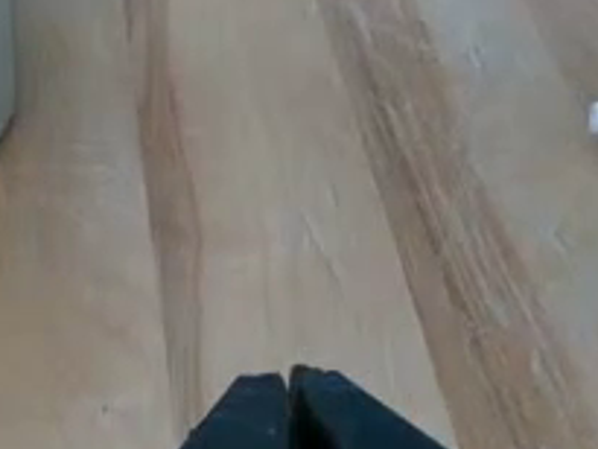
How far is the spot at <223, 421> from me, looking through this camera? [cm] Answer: 8.9 cm
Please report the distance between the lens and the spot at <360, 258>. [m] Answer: 0.184 m
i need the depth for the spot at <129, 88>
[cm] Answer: 21.6 cm
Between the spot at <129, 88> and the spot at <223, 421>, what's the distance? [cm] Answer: 14.1 cm
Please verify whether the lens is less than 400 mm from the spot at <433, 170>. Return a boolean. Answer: True
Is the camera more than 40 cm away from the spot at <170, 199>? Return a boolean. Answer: False
